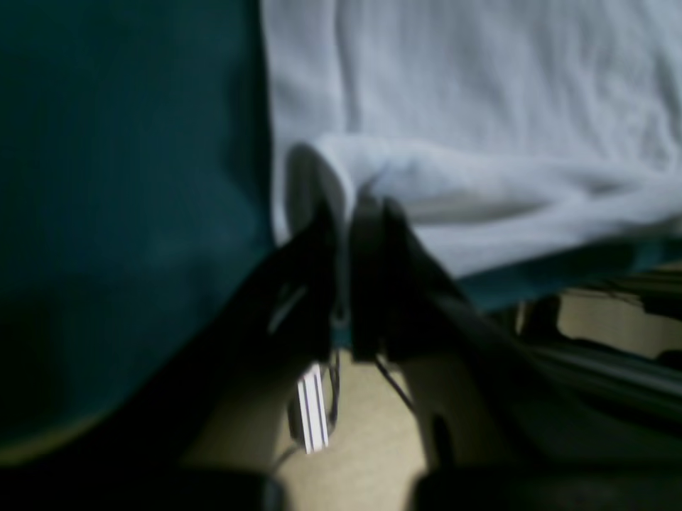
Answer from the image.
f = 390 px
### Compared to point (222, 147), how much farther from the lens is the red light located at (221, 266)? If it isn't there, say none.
none

### Do you have the fabric in sight? Yes or no?
yes

